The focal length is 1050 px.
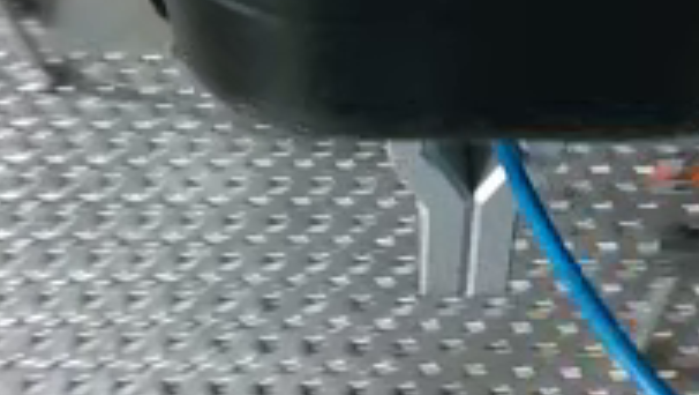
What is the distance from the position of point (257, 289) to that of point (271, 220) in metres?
0.04

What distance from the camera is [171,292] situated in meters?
0.47

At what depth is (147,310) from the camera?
0.47m

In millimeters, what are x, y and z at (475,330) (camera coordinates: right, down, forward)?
(55, 58, 457)

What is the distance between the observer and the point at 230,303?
0.47m

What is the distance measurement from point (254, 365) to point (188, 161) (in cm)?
10.9

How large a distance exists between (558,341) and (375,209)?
0.10 m

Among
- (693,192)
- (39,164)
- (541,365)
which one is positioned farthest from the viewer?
(39,164)

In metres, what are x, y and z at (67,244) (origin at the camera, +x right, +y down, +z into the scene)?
(-0.130, 0.022, 0.490)

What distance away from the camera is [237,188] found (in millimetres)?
497

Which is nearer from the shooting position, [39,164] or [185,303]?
[185,303]

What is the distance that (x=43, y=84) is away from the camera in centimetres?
53.2

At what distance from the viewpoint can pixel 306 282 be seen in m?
0.47

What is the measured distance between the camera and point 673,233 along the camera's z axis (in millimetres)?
468

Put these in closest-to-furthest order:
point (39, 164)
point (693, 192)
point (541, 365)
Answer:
1. point (541, 365)
2. point (693, 192)
3. point (39, 164)

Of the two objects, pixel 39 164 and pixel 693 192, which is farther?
pixel 39 164

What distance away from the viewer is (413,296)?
1.521 ft

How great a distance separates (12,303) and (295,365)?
13.3cm

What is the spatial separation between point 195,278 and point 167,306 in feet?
0.06

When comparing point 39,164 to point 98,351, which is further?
point 39,164

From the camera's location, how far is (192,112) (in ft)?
1.70

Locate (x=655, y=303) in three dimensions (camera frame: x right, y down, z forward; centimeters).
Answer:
(13.3, 4.6, 45.4)

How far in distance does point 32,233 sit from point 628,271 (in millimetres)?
272
